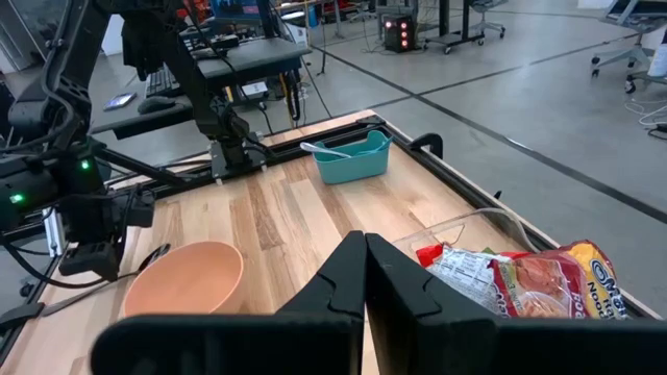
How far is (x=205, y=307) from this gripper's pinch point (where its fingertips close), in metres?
0.430

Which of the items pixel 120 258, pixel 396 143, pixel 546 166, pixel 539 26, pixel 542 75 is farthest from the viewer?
pixel 539 26

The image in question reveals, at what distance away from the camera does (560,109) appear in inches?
108.44

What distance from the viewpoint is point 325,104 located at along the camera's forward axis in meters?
3.591

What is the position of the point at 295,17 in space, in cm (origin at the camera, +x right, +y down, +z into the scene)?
(-63.7, -281.3, 551.3)

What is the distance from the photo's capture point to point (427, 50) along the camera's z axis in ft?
15.953

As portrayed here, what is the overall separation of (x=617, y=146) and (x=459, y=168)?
1038 mm

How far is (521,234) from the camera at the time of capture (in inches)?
18.63

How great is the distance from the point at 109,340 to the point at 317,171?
72.6 centimetres

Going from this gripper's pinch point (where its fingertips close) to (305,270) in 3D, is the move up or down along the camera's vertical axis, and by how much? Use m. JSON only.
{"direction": "down", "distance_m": 0.105}

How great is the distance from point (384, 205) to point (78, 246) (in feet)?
1.532

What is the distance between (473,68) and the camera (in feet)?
12.826

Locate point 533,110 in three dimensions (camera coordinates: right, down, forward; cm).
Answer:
(166.1, -65.2, 280.8)

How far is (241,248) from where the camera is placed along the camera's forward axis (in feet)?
1.897

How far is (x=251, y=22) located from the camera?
3.722 feet

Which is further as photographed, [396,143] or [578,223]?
[578,223]

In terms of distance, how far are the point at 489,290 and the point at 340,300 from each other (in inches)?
11.50

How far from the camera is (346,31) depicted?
20.408ft

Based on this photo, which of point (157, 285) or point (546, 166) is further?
point (546, 166)

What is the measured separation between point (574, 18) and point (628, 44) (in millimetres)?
1674

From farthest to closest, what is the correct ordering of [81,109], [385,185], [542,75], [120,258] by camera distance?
[542,75] > [385,185] > [120,258] > [81,109]

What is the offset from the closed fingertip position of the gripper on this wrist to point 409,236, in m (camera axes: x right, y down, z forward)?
(0.108, 0.058, 0.429)

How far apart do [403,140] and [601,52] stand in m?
4.296

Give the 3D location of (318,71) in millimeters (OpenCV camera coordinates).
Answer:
(-223, -1641, 4715)

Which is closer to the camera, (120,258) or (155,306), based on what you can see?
(155,306)

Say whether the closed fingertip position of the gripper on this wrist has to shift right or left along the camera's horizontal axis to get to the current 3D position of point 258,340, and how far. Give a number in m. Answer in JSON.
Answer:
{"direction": "left", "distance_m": 0.018}

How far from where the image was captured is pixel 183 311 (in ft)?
1.528
